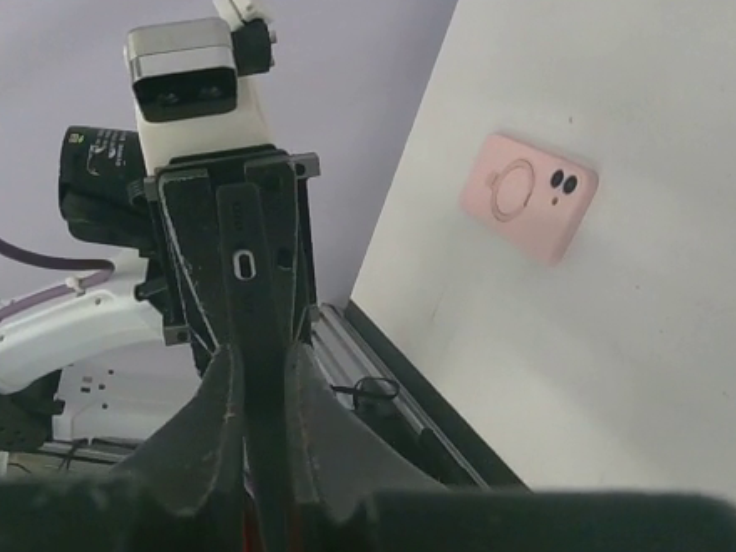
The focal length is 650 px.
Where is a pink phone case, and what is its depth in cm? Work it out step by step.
Pixel: (527, 193)
Opposite edges: (505, 238), (547, 152)
Apparent size = √((547 − 505)² + (238 − 152)²) = 96 px
Real size ≈ 8.0 cm
Distance = focal length × real size ÷ apparent size = 650 × 8.0 ÷ 96 = 54.2 cm
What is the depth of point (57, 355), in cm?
48.4
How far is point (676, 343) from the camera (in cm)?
39.7
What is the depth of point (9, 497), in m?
0.034
